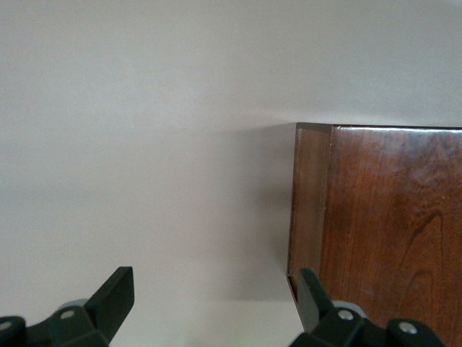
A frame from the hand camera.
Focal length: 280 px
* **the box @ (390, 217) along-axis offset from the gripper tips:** 220mm
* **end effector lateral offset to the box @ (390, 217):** right: 227mm
